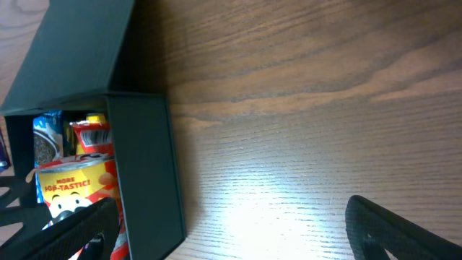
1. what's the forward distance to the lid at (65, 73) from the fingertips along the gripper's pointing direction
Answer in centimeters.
~18.0 cm
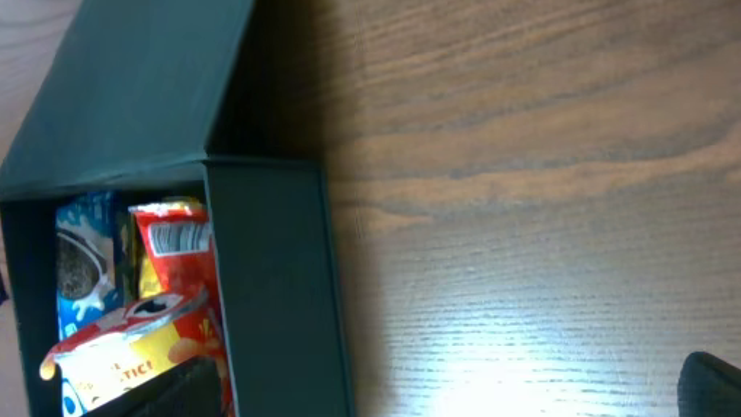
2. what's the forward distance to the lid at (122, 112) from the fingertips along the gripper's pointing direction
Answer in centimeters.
~18.5 cm
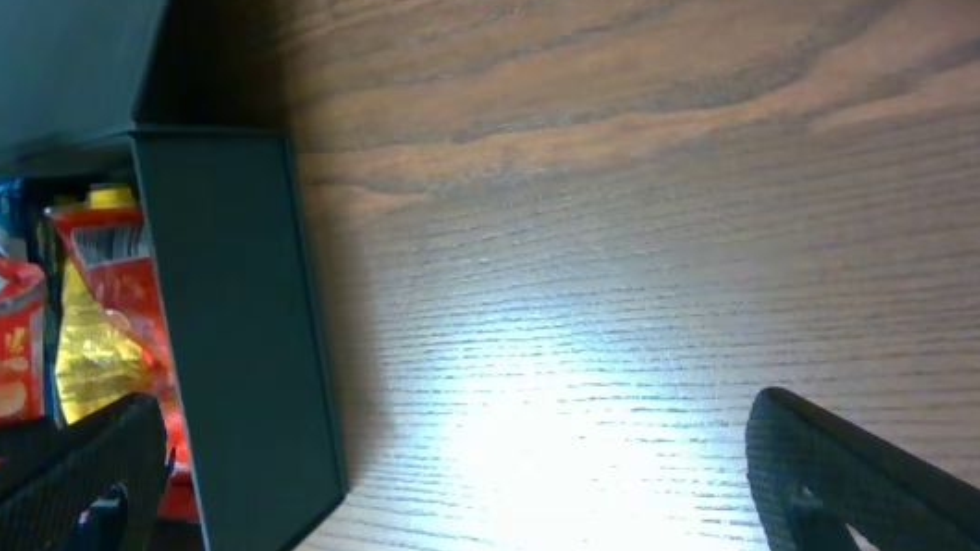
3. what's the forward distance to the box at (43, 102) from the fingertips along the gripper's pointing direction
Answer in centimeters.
~16.2 cm
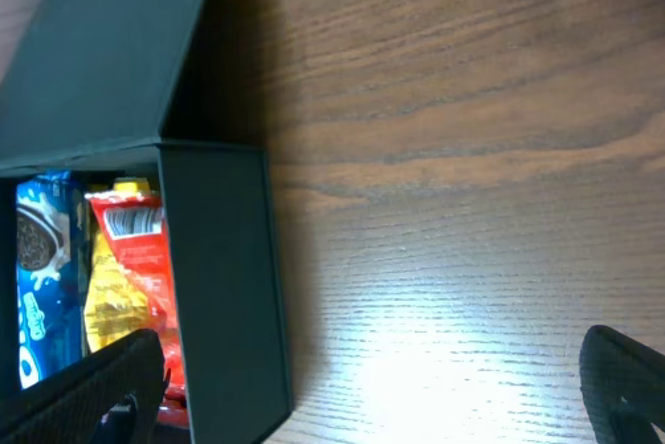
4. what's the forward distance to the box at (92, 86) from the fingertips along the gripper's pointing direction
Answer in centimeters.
~18.5 cm
